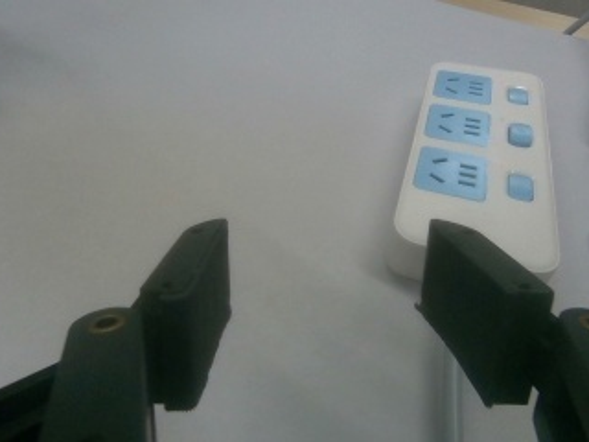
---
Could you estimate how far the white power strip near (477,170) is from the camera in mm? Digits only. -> 200
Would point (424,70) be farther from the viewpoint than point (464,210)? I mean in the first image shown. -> yep
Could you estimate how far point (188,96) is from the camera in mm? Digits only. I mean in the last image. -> 300
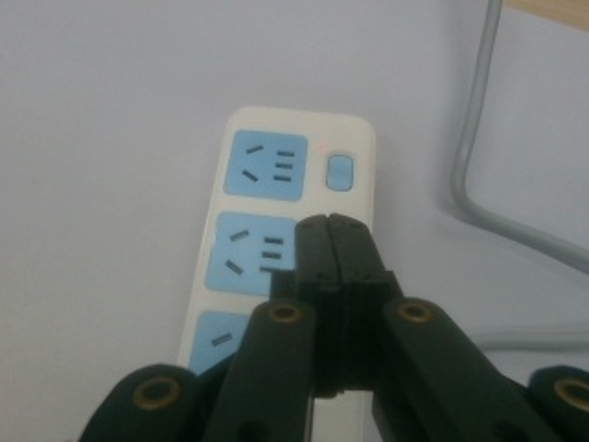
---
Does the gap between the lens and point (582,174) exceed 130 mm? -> yep
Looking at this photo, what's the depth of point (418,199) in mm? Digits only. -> 205
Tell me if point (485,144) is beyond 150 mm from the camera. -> yep
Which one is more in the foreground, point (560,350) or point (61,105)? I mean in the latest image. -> point (560,350)
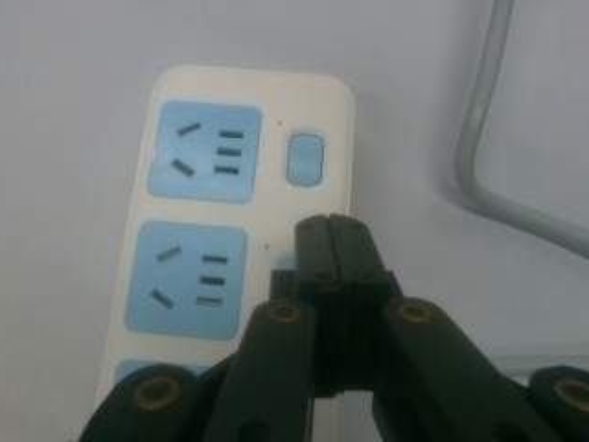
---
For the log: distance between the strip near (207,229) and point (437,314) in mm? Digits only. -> 77
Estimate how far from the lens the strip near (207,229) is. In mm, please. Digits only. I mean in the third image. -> 125
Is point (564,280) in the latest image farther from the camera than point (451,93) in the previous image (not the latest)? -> nope
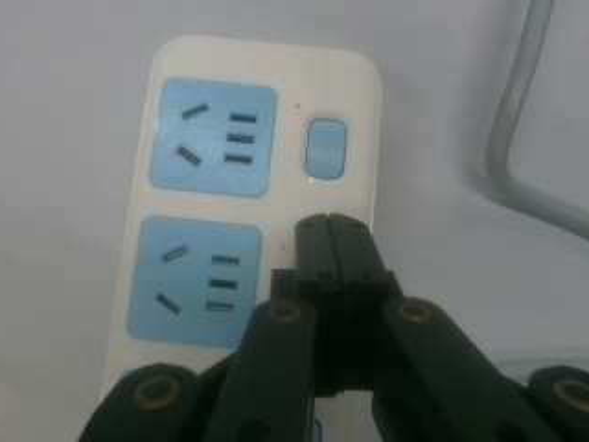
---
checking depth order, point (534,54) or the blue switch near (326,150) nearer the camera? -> blue switch near (326,150)
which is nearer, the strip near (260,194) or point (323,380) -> point (323,380)
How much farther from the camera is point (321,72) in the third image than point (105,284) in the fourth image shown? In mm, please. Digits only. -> 32
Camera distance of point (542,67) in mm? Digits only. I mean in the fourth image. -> 153
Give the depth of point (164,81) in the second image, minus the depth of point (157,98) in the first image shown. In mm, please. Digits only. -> -68
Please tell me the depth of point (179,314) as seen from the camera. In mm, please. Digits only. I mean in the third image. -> 120
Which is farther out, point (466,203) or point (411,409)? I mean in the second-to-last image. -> point (466,203)
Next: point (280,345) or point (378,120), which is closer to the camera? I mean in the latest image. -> point (280,345)
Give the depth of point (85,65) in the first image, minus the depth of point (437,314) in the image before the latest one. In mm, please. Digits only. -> 262
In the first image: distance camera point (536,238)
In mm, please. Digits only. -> 174
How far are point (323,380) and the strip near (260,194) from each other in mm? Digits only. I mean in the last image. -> 55
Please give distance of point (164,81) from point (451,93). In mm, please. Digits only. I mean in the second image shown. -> 167
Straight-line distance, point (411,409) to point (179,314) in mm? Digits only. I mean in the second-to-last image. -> 79
